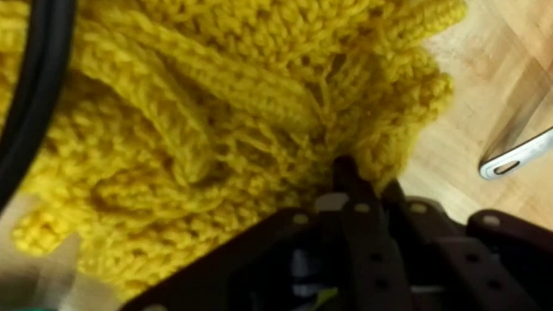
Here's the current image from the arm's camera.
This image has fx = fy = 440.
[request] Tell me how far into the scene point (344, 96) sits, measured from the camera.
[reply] The estimated depth of point (344, 96) from the camera is 166 mm.
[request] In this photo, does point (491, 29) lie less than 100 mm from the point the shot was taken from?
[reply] no
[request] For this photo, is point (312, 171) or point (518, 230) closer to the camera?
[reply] The nearer to the camera, of point (312, 171) and point (518, 230), is point (518, 230).
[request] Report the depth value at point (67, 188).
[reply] Point (67, 188) appears at a camera distance of 144 mm.
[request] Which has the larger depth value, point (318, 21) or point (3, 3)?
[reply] In terms of distance to the camera, between point (318, 21) and point (3, 3) the larger belongs to point (318, 21).
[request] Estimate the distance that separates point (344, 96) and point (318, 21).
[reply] Taking depth into account, point (344, 96) and point (318, 21) are 30 mm apart.
